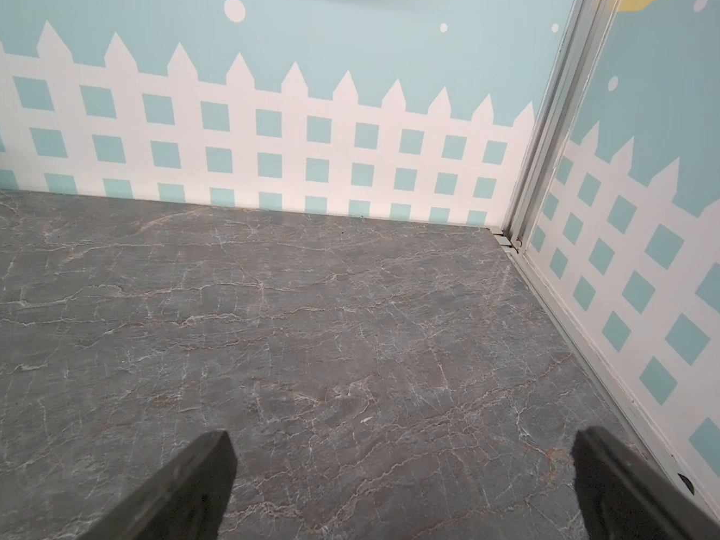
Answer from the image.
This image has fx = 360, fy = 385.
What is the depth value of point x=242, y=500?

Approx. 20.8 cm.

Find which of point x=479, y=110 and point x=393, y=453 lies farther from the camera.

Point x=479, y=110.

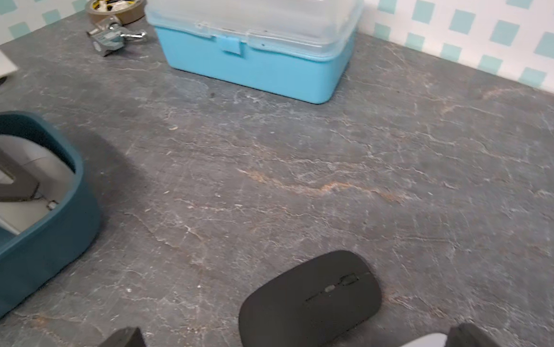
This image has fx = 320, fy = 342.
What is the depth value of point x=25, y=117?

Approx. 32.1 cm.

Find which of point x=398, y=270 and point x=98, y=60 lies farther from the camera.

Point x=98, y=60.

